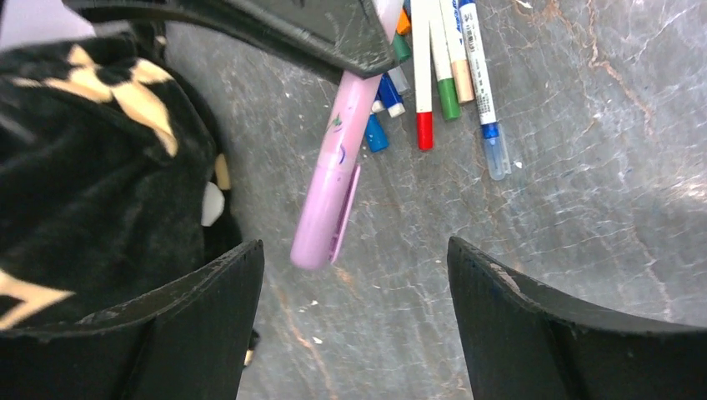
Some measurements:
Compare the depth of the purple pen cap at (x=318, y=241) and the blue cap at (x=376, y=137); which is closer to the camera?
purple pen cap
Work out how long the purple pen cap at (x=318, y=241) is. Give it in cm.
3.8
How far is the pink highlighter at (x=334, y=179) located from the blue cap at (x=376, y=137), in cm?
18.5
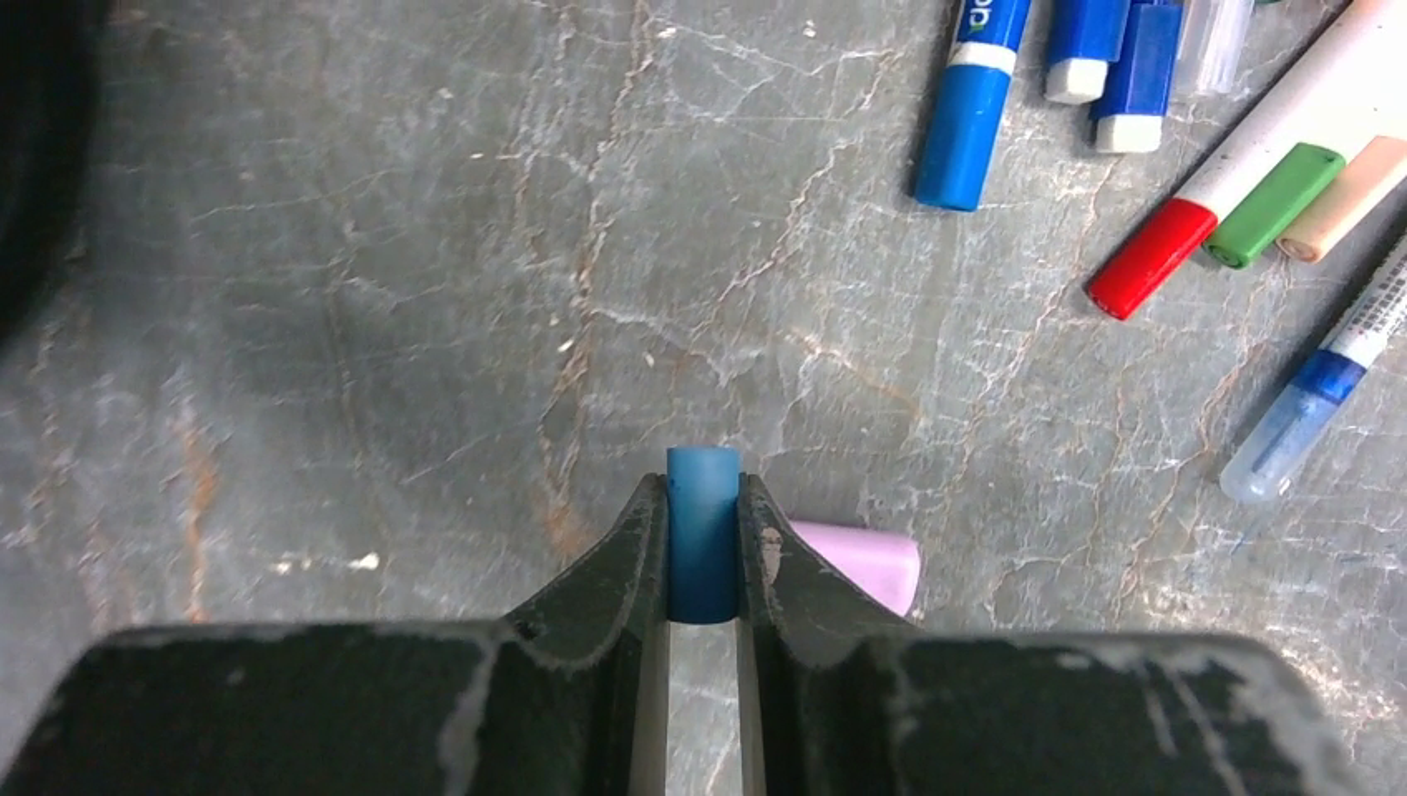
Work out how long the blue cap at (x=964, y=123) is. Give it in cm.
3.1
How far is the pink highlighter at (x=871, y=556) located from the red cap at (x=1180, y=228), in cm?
10.9
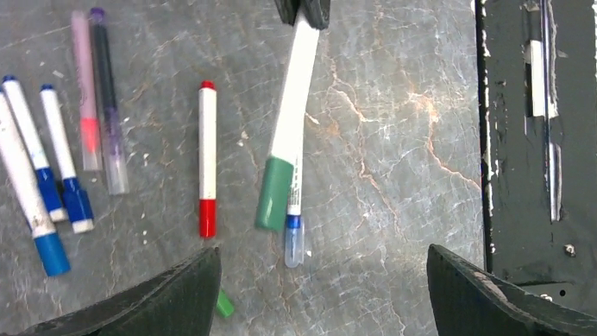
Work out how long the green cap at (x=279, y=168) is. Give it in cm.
3.1
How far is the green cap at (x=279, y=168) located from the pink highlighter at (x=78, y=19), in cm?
24.7
